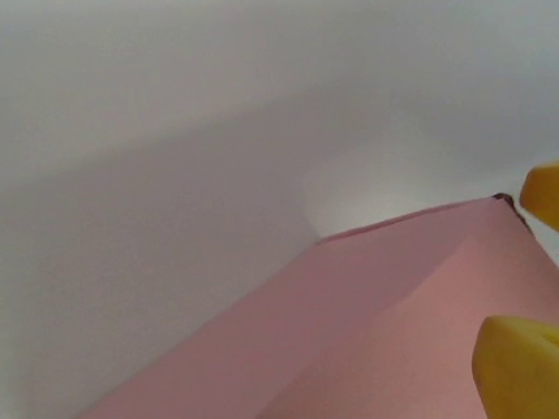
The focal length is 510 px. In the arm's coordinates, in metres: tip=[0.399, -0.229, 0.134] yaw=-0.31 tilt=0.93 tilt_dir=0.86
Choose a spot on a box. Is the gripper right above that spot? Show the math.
Box: pixel (353, 348)
Where the gripper would land: (84, 344)
Error right in the image ≈ 0.053 m
Error up in the image ≈ -0.001 m
Image right, in the arm's axes = (cos(yaw), sin(yaw)) = (cos(-0.31), sin(-0.31)) = (0.952, -0.305)
Image up, in the arm's axes = (-sin(yaw), cos(yaw)) = (0.305, 0.952)
Move = error right · image right + error up · image up = 0.053 · (0.952, -0.305) + (-0.001) · (0.305, 0.952) = (0.050, -0.017) m
Target = tip + move = (0.399, -0.229) + (0.050, -0.017) = (0.449, -0.246) m
Length of the move = √(0.050² + (-0.017)²) = 0.053 m
Lined up (within 0.02 m)? 0.053 ≥ 0.02, so no
